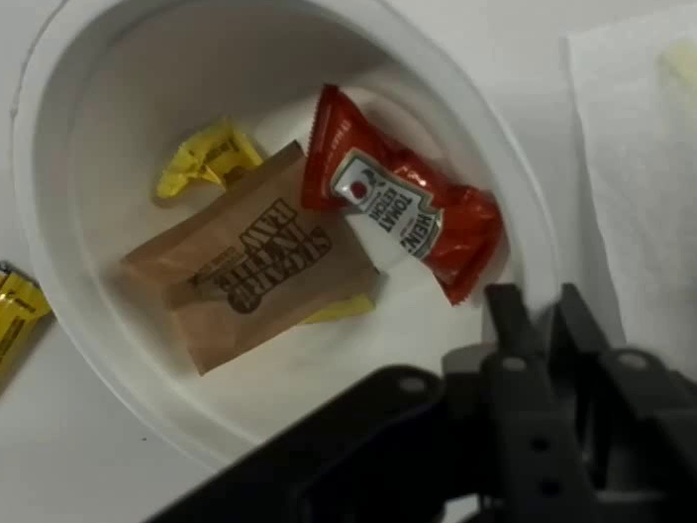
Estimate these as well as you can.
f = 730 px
Q1. How far from the camera would you say pixel (149, 492) is? Use a full sentence.
A1. Looking through the camera, pixel (149, 492) is about 334 millimeters away.

Q2. From this vantage point, how far off is pixel (537, 482)? Use a full sentence.
A2. Pixel (537, 482) is at a depth of 89 millimeters.

Q3. i need the depth for the brown sugar packet at pixel (252, 261)
Use a full sentence.
A3. The depth of the brown sugar packet at pixel (252, 261) is 229 millimeters.

Q4. the depth at the white bowl at pixel (48, 168)? Use a full sentence.
A4. From the viewpoint of this photo, the white bowl at pixel (48, 168) is 214 millimeters away.

